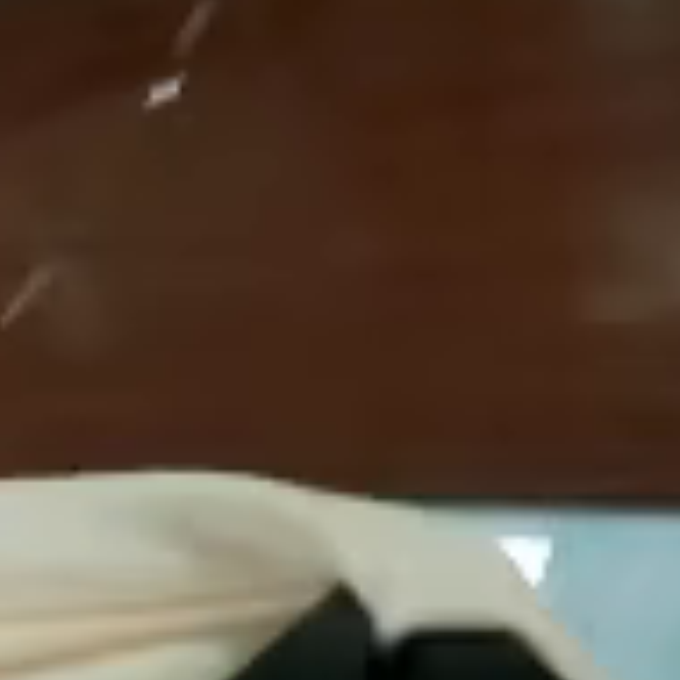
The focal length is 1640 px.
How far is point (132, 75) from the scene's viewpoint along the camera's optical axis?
239.4cm

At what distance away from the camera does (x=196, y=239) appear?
204.1 cm

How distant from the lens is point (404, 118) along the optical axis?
2018 millimetres

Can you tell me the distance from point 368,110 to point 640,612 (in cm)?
141.4

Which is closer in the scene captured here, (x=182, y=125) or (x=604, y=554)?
(x=604, y=554)

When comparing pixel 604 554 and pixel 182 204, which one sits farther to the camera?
pixel 182 204

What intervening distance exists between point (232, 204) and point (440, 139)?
0.284 m

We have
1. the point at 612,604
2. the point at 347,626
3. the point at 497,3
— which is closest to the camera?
the point at 347,626

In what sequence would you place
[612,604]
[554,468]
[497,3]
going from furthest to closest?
[497,3] → [554,468] → [612,604]

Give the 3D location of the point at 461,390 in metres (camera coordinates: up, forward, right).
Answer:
(-0.050, 1.637, 0.122)

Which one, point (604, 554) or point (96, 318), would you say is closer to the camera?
point (604, 554)

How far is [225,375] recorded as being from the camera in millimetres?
1834

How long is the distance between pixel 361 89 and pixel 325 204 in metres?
0.210

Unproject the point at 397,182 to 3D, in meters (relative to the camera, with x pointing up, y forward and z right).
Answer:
(0.187, 1.936, 0.068)

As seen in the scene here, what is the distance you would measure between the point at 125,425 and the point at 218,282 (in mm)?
222

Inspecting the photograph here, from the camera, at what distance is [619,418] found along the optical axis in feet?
4.937

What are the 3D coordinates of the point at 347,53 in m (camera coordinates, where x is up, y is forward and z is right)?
(0.382, 2.175, 0.010)

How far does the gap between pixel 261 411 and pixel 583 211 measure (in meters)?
0.407

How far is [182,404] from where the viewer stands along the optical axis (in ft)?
6.005

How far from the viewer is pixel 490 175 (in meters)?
1.865

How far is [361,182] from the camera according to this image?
196.8cm

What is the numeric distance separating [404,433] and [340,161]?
50.3 cm

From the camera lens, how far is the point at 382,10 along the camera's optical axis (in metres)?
2.209
